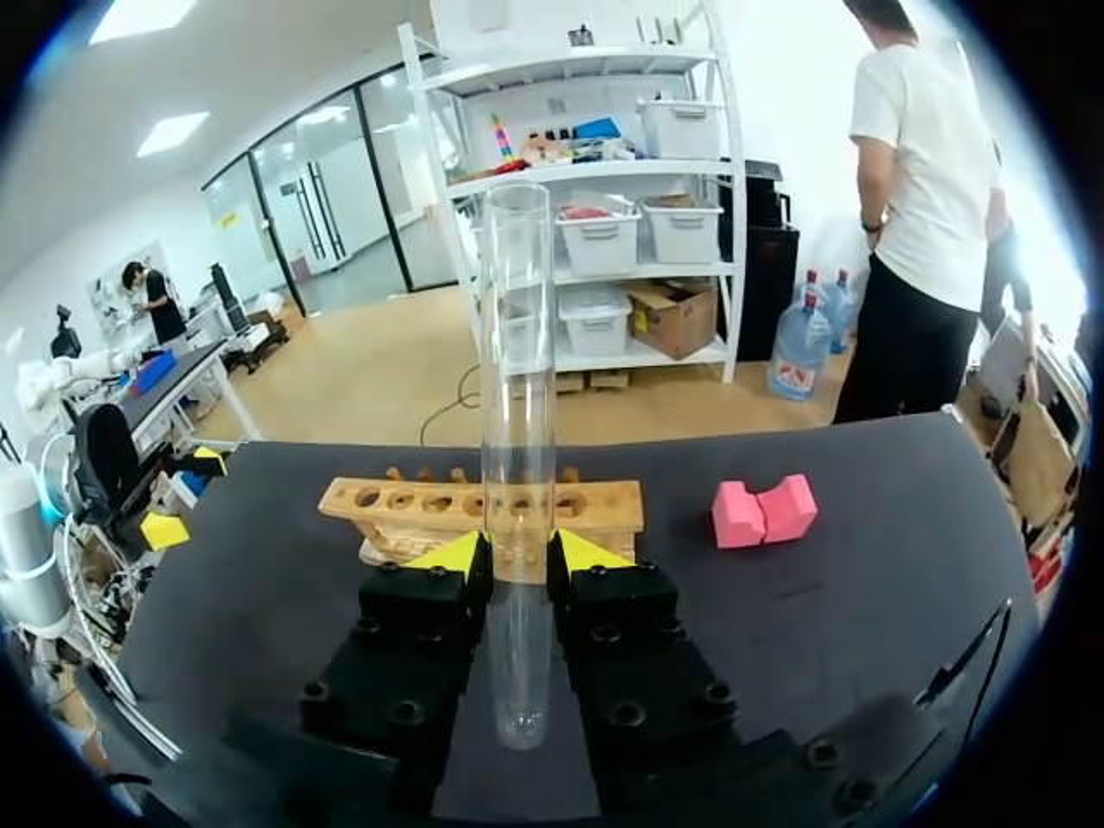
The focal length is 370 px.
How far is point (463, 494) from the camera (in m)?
0.240
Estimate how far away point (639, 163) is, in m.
1.042
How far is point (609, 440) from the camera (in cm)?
141.9
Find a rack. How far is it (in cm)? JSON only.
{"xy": [454, 95], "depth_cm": 122.3}
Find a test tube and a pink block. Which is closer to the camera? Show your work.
Test tube: pixel (514, 280), depth ~ 11.1 cm
Pink block: pixel (787, 508), depth ~ 23.1 cm
Comparison: 11.1 < 23.1
Closer to the camera: test tube
